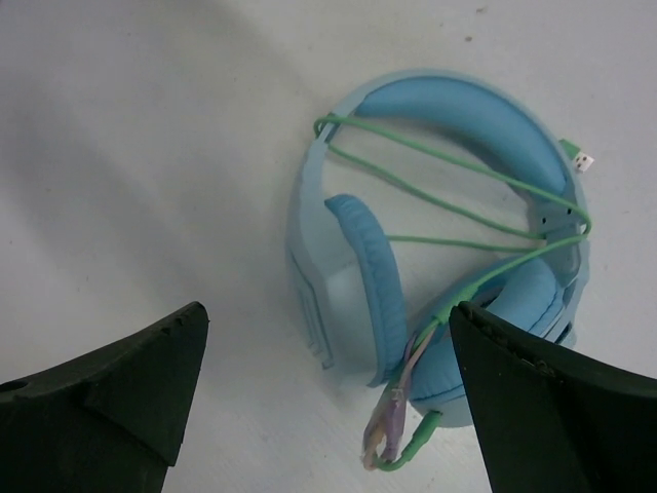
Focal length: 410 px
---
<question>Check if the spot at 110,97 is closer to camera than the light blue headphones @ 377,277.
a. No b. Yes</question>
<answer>a</answer>
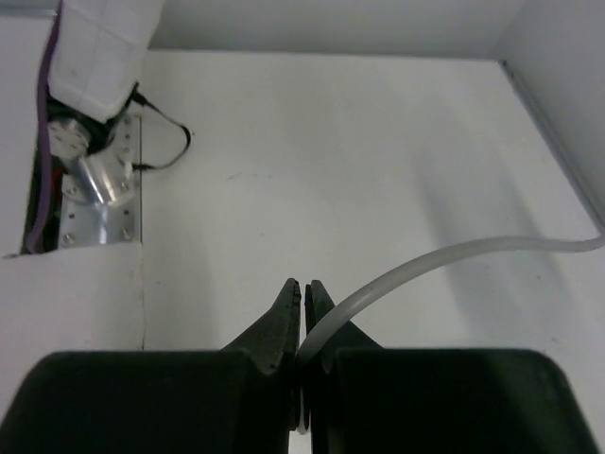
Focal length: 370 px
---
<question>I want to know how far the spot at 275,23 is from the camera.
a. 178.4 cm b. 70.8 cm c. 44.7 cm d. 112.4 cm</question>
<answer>b</answer>
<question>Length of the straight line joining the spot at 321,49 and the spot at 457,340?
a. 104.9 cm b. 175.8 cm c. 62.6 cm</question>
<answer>c</answer>
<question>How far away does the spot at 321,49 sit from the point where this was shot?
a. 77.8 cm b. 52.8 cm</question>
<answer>a</answer>
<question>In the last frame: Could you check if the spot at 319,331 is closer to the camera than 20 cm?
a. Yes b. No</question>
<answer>a</answer>
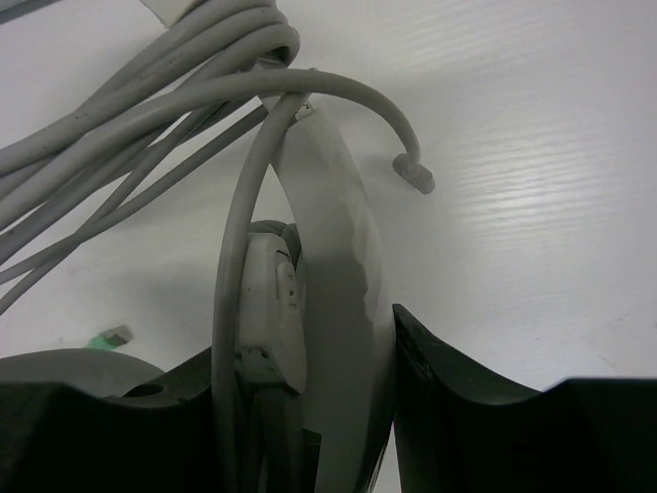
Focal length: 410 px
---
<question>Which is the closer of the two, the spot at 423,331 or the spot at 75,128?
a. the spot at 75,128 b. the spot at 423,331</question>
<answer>a</answer>
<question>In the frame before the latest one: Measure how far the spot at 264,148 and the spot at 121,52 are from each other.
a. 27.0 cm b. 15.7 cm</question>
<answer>a</answer>
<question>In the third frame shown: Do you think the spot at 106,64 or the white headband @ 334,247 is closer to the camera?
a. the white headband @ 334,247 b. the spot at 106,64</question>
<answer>a</answer>
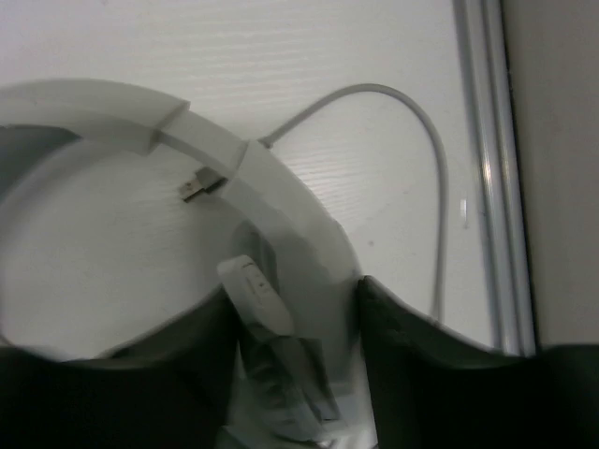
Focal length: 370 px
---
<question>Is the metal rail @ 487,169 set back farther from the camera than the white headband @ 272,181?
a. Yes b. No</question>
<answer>a</answer>
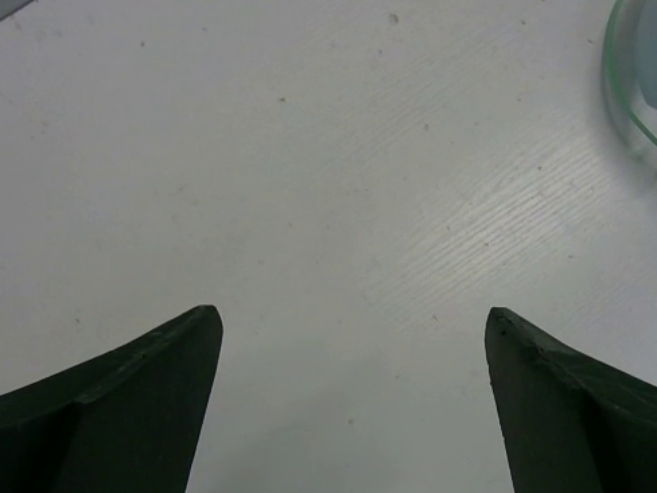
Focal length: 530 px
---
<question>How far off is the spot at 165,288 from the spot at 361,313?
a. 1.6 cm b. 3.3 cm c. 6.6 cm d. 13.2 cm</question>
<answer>d</answer>
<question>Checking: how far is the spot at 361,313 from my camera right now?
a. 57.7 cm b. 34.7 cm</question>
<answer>b</answer>
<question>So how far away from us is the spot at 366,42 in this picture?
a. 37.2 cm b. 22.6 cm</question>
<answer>a</answer>
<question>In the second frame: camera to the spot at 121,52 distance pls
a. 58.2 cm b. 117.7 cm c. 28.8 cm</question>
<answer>c</answer>
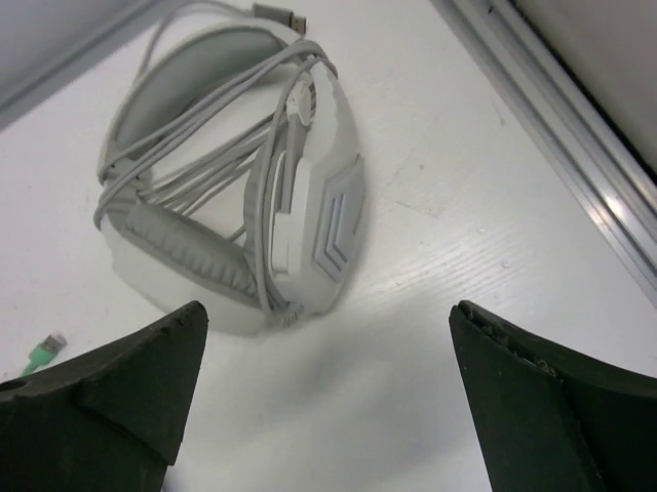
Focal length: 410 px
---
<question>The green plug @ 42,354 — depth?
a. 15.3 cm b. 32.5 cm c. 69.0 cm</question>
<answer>b</answer>
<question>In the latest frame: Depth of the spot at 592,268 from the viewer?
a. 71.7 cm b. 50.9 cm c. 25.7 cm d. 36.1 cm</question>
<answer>c</answer>
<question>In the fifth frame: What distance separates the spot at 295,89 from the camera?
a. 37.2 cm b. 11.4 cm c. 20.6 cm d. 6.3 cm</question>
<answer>a</answer>
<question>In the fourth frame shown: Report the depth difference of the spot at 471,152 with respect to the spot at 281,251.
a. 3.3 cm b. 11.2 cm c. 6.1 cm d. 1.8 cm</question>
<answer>b</answer>
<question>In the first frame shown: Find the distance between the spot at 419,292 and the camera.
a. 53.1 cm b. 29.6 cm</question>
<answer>b</answer>
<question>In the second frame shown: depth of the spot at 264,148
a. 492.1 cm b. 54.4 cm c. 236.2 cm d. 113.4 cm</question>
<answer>b</answer>
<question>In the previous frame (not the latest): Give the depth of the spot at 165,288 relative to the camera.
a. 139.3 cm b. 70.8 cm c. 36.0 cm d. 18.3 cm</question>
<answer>c</answer>
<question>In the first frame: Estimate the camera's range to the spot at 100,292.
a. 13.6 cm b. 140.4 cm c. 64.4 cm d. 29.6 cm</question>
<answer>d</answer>
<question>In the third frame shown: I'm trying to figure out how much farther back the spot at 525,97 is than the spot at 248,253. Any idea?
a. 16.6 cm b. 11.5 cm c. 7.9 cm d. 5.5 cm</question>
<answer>b</answer>
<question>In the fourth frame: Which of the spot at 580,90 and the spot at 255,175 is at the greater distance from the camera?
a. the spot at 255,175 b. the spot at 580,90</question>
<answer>b</answer>
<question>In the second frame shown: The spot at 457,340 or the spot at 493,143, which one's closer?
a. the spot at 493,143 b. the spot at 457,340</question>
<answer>b</answer>
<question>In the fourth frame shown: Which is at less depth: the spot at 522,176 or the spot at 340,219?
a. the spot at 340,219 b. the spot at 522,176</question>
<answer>a</answer>
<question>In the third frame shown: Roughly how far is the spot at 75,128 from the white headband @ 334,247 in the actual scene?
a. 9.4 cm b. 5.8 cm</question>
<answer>b</answer>
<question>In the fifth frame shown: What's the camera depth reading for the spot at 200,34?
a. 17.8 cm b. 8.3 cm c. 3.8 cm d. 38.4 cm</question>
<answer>d</answer>
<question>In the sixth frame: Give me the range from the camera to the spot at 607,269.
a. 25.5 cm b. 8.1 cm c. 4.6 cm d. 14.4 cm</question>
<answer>a</answer>
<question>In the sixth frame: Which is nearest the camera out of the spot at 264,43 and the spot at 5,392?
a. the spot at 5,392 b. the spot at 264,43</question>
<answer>a</answer>
